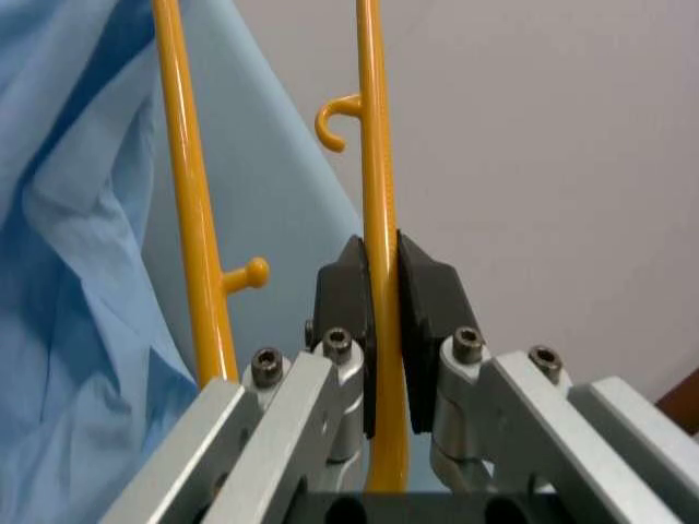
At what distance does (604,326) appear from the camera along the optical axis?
63.3cm

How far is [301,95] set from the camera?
2.483ft

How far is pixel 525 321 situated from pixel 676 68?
0.423 meters

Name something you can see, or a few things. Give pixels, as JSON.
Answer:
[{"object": "hanger", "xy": [378, 207]}]

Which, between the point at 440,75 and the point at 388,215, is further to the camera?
the point at 440,75

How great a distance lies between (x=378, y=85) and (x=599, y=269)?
66.5 centimetres

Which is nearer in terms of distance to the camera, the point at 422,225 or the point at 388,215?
the point at 388,215

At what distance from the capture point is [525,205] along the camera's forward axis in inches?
26.29

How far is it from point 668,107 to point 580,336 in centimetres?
34.2

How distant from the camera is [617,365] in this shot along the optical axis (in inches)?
24.64

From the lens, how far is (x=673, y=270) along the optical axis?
614mm

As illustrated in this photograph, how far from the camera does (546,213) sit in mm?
660

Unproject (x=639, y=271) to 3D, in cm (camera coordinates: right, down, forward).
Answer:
(52.3, 1.0, 62.5)

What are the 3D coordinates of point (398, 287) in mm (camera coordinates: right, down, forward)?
(18, 6, 123)

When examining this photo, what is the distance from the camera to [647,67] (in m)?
0.632

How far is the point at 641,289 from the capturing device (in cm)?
62.3

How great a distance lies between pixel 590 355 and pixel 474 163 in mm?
337
